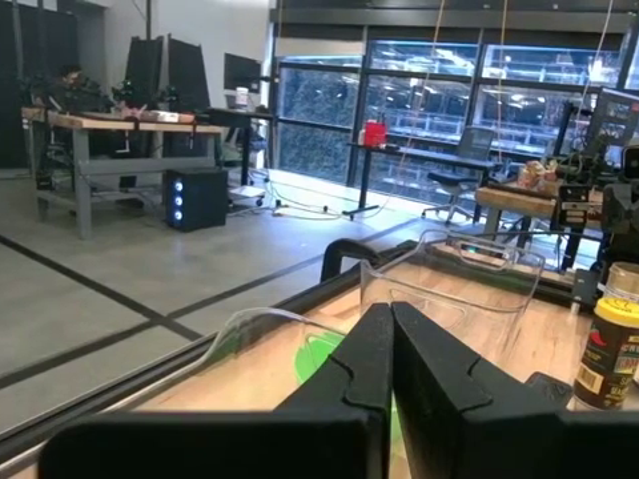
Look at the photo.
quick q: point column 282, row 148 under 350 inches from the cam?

Yes

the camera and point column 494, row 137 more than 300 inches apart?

No

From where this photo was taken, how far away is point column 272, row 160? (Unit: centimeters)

Roughly 570.3 centimeters

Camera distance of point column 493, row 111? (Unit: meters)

Roughly 4.262 meters

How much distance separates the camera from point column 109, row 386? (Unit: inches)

Roughly 14.5 inches

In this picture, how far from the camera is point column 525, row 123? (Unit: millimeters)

Roughly 4118 millimeters

